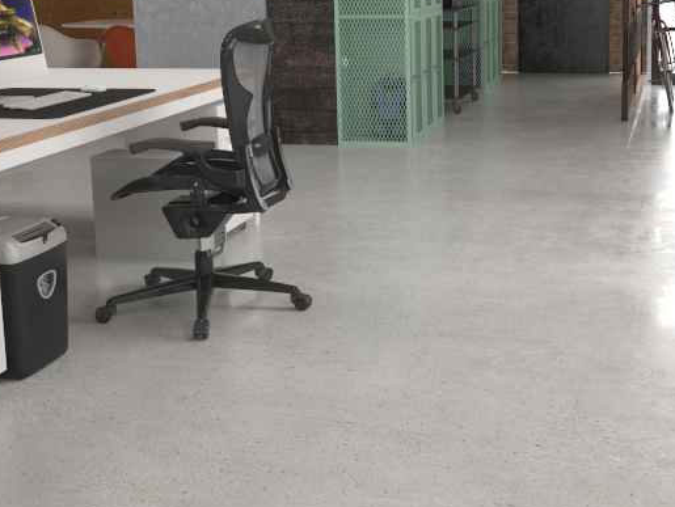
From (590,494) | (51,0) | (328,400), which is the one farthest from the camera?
(51,0)

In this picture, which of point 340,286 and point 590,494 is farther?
point 340,286

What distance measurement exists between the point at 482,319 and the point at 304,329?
2.11 ft

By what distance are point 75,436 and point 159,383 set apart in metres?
0.43

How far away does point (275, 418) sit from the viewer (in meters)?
3.41

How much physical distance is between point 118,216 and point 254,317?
45.7 inches

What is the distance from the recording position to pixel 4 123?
3.95 metres

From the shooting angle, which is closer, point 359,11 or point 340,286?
point 340,286

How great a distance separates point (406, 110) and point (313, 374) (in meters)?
4.40

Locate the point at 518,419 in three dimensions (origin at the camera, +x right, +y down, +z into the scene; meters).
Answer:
(0.51, 0.47, 3.31)

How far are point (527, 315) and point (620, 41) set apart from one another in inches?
341

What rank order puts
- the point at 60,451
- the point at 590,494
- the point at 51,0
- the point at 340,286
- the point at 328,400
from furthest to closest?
the point at 51,0 > the point at 340,286 > the point at 328,400 > the point at 60,451 > the point at 590,494

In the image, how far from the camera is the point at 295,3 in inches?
312

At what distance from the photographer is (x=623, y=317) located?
4.16 m

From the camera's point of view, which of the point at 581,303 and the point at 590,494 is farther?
the point at 581,303

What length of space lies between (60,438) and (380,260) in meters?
2.02

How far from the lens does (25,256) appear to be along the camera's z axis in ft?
12.2

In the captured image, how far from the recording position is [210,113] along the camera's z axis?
5.22 metres

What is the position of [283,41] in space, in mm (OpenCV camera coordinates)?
(-373, -1470, 8014)

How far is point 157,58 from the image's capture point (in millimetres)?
8281

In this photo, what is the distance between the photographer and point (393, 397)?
11.5ft

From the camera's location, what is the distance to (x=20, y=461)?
321 cm

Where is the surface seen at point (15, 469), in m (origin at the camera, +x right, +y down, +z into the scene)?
(-0.83, 0.56, 3.16)
